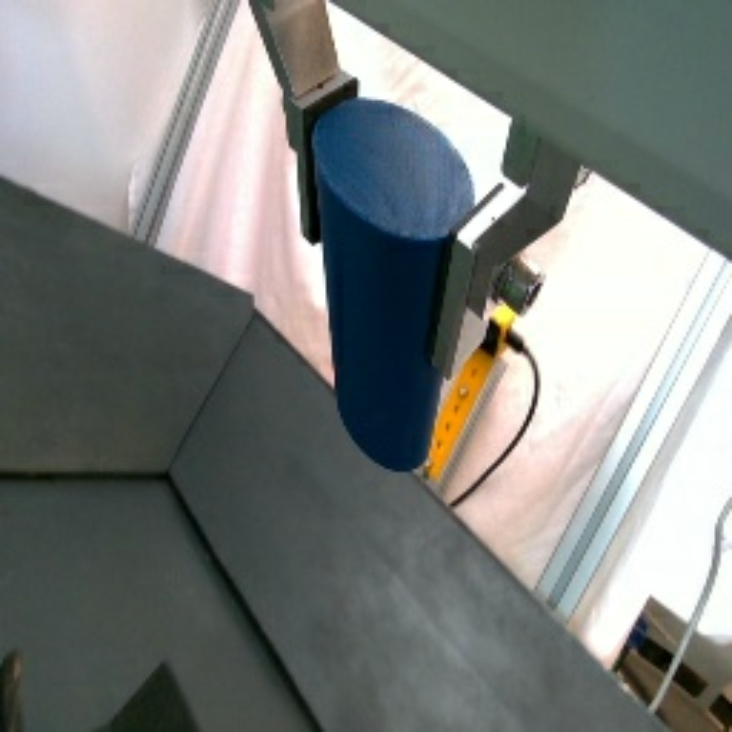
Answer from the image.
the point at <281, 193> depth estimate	776 millimeters
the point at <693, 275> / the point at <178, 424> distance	581 millimeters
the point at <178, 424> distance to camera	531 millimeters
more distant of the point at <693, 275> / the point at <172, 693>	the point at <693, 275>
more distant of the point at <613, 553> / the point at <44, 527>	the point at <613, 553>
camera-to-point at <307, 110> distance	127 millimeters
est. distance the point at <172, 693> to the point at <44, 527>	176 millimeters
